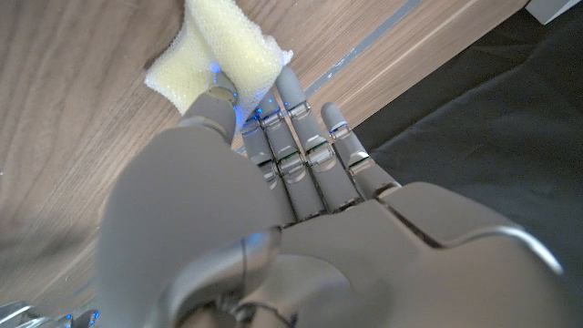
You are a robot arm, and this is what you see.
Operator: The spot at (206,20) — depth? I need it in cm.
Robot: Approximately 10.2cm.
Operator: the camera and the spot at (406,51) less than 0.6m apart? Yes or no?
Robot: yes
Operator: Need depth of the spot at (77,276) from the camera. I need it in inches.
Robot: Estimated at 15.2in.
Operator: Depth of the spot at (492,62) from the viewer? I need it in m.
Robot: 0.371m, roughly.
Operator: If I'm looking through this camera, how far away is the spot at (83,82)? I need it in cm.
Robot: I'd estimate 11.5cm.
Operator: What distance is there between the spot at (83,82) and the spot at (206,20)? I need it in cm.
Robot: I'd say 8.0cm.
